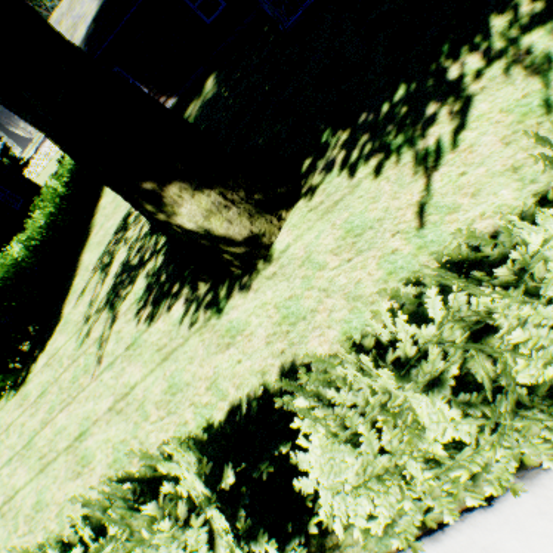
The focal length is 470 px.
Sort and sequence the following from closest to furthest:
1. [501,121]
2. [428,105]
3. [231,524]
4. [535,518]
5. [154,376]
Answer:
[535,518], [231,524], [501,121], [428,105], [154,376]

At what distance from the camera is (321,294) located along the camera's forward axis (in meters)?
6.45

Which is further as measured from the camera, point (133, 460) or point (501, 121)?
point (133, 460)

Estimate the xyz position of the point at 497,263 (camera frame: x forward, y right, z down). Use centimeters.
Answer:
(381, 179, -12)

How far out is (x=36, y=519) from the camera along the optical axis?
30.5 feet

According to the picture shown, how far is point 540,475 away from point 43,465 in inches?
388

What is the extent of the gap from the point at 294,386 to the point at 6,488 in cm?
957

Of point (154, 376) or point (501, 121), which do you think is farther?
point (154, 376)

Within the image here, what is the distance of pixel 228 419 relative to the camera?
661 cm

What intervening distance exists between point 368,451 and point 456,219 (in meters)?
2.84

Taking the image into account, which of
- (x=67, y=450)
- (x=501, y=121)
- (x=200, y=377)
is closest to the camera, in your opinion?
(x=501, y=121)

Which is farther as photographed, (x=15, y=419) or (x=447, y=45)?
(x=15, y=419)

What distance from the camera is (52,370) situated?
13.1m

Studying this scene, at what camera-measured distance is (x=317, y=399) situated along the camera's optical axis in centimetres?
451

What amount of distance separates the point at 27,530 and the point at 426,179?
30.9ft

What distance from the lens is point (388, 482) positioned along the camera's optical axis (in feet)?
13.1

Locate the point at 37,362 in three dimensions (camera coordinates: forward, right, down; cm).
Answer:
(1448, -707, 248)

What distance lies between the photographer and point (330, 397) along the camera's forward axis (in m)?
4.22

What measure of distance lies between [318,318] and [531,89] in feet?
12.6

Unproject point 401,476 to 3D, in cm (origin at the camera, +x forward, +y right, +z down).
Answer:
(401, 102, 160)

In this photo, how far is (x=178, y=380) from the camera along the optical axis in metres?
8.07

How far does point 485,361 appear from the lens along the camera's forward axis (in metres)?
3.75

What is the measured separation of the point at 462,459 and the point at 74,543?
179 inches
